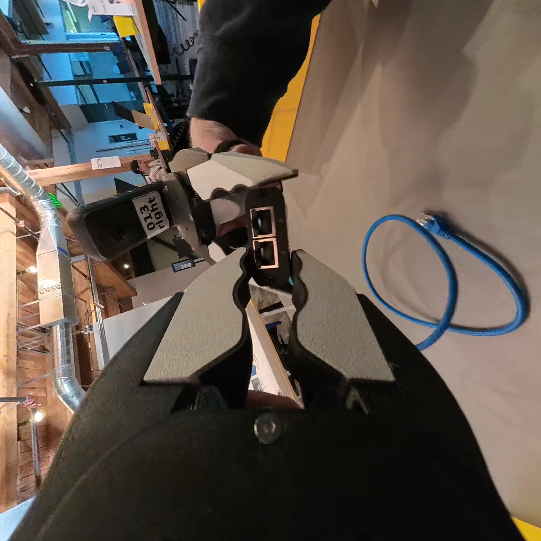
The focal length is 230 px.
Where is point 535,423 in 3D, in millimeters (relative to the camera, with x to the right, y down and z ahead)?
(261, 151, 223)

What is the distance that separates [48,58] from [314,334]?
8018mm

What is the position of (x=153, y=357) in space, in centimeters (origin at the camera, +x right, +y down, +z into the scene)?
(-3.5, 2.6, 6.8)

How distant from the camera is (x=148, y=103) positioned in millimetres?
3398

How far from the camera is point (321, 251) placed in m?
0.475

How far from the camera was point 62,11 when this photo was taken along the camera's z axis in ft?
15.802

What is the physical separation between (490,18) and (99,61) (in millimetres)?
7635

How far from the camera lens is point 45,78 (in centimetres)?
477.7

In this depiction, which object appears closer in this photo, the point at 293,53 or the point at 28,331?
the point at 293,53

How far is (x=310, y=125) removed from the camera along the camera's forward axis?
377 millimetres

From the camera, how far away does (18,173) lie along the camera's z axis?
3126 millimetres

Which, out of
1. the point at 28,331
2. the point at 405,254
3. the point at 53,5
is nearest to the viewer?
the point at 405,254

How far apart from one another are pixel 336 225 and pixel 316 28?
0.877 ft

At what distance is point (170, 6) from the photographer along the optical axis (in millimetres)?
3070

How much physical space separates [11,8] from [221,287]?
8.317 metres

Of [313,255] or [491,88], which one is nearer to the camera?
[491,88]

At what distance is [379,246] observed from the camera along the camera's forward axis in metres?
0.329

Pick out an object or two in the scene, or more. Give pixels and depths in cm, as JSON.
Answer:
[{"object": "small black switch", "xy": [268, 242], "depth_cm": 12.2}, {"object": "grey table", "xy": [410, 117], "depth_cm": 23.5}]
